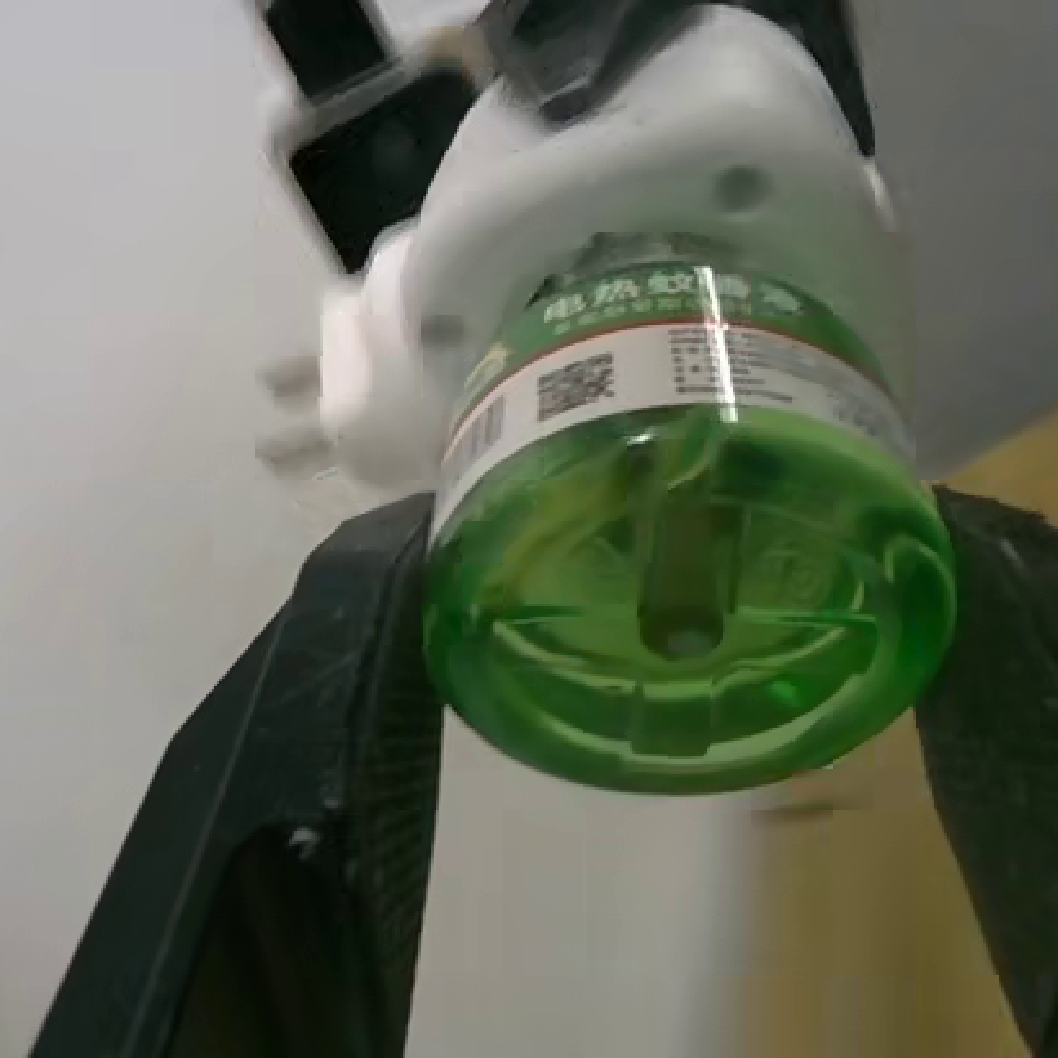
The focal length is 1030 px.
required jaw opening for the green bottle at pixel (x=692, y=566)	3.7 cm
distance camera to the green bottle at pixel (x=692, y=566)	7.6 cm
